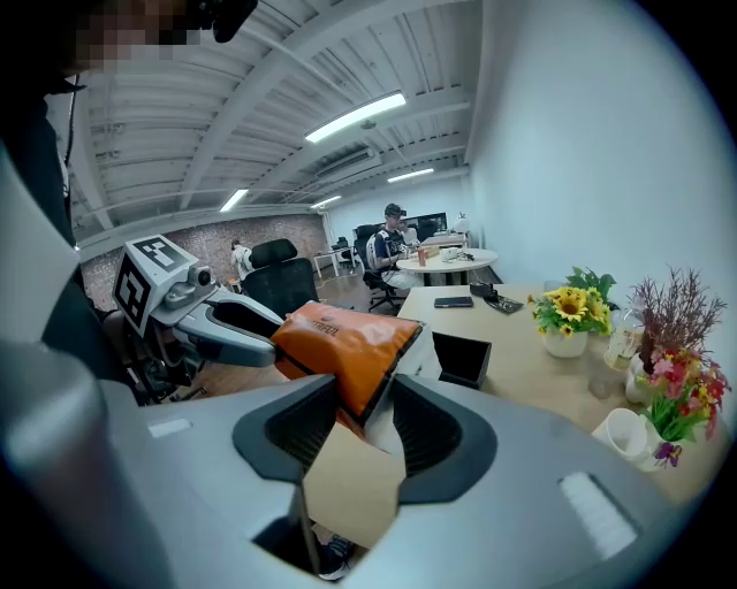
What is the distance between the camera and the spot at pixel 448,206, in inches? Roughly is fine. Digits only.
180
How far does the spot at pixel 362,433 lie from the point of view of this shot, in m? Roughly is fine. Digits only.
0.09
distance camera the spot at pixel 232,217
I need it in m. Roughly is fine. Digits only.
3.58
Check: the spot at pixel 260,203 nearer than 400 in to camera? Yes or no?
yes
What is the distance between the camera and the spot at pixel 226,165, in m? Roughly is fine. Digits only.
2.12
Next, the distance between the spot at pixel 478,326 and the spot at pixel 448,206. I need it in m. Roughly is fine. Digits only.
5.22
